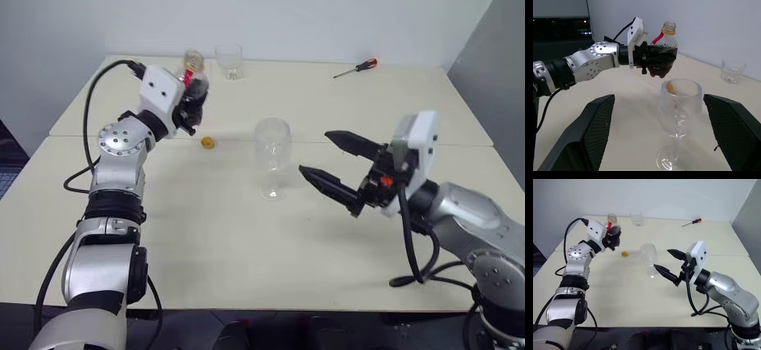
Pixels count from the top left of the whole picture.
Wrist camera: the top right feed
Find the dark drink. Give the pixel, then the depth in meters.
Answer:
(662, 60), 0.349 meters

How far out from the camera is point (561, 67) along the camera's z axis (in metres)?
0.282

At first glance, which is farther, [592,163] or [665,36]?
[665,36]

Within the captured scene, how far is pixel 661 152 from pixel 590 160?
0.282 meters

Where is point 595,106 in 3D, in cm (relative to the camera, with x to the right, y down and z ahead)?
(-2.7, 1.1, 7.5)

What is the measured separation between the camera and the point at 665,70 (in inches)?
14.72

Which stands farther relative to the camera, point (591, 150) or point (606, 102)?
point (606, 102)

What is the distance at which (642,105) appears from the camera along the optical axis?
46.5cm

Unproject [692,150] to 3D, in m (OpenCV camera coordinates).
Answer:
(0.107, 0.145, 0.316)

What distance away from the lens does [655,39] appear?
1.082 feet

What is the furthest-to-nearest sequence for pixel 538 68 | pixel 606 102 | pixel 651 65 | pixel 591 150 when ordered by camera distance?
pixel 651 65, pixel 538 68, pixel 606 102, pixel 591 150

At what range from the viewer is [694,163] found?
292 mm

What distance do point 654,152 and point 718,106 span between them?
0.871ft

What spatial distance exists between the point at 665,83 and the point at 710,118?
5.13 inches

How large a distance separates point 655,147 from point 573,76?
0.241m

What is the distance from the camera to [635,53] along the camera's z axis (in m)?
0.326

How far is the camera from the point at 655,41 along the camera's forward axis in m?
0.328

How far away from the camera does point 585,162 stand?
0.060 m
